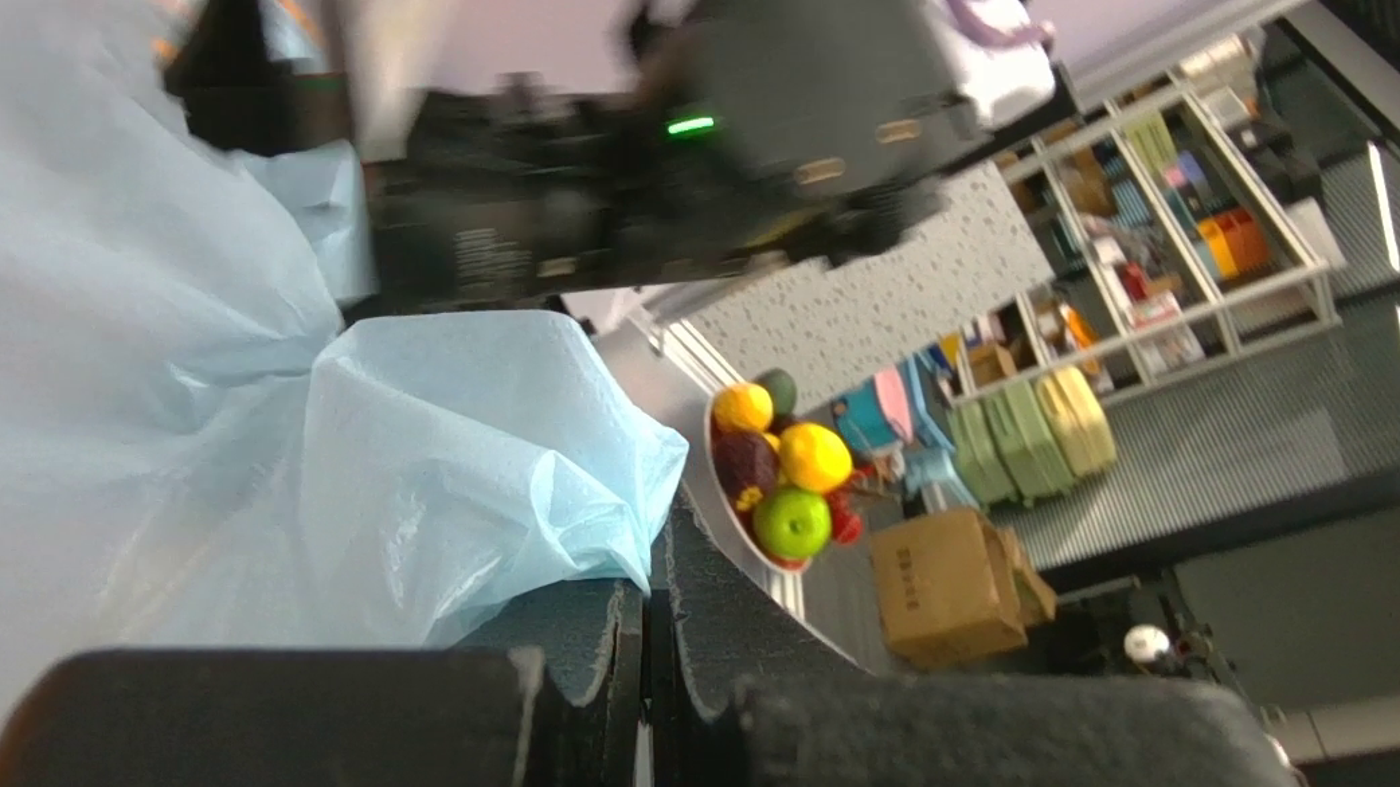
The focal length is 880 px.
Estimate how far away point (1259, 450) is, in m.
3.894
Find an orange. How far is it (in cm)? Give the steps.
Pixel: (816, 451)
Edges: (781, 458), (851, 458)
Apparent size = 851 - 781 = 70 px
Actual size ~ 7.1 cm
Depth = focal length * actual size / apparent size = 880 * 7.1 / 70 = 89.3 cm
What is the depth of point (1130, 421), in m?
4.280
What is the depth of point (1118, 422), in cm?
431.2
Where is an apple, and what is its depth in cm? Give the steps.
Pixel: (792, 516)
Edges: (755, 523), (832, 523)
Apparent size = 832 - 755 = 77 px
Actual size ~ 8.1 cm
Depth = focal length * actual size / apparent size = 880 * 8.1 / 77 = 92.6 cm
